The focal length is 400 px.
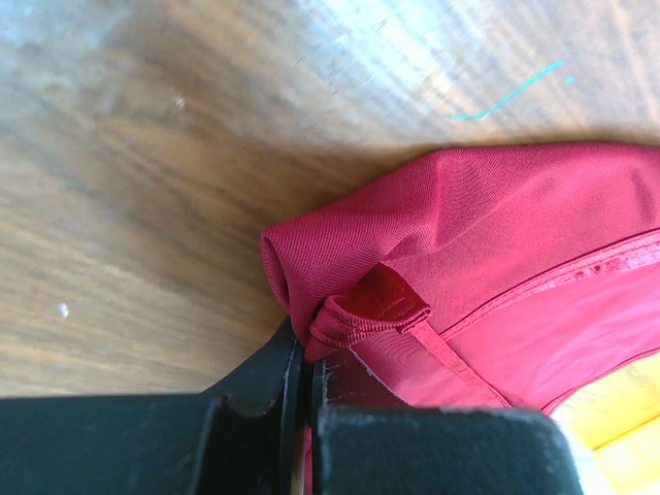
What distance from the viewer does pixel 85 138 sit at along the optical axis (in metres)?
0.09

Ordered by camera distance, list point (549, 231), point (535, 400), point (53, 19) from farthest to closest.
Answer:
1. point (535, 400)
2. point (549, 231)
3. point (53, 19)

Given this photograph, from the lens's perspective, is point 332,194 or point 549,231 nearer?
point 332,194

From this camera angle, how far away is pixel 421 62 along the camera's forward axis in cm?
10.1

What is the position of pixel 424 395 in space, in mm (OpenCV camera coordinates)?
(48, 80, 221)

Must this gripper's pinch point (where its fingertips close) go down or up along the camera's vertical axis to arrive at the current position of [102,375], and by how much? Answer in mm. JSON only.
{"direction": "down", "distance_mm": 23}

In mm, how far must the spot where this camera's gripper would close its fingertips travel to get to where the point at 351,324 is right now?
40

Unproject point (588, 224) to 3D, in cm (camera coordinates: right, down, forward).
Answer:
(9.9, -1.0, 15.6)

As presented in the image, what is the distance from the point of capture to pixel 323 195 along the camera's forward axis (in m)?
0.12

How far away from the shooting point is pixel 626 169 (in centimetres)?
14.0

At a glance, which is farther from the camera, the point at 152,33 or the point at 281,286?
the point at 281,286

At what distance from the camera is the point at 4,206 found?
0.322ft

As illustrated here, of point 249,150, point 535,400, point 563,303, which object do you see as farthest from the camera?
point 535,400

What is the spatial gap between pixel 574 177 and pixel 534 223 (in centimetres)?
2.0

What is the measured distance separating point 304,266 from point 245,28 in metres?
0.06

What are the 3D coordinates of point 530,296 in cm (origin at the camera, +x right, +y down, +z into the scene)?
(8.8, 2.1, 18.1)

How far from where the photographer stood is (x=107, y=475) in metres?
0.03

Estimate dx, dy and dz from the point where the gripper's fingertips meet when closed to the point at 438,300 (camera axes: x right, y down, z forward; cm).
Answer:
(5.0, -0.4, 1.5)

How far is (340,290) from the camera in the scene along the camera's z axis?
0.378 ft

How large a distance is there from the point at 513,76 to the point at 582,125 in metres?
0.04

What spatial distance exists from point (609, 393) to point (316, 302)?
357mm

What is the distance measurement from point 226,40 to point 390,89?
0.04 metres

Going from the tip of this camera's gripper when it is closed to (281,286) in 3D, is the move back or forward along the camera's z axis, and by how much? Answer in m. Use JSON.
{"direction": "back", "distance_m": 0.033}

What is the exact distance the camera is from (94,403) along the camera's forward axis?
33 millimetres

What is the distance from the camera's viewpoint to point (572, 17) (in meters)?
0.10

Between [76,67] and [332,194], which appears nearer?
[76,67]

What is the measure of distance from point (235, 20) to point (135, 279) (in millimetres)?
82
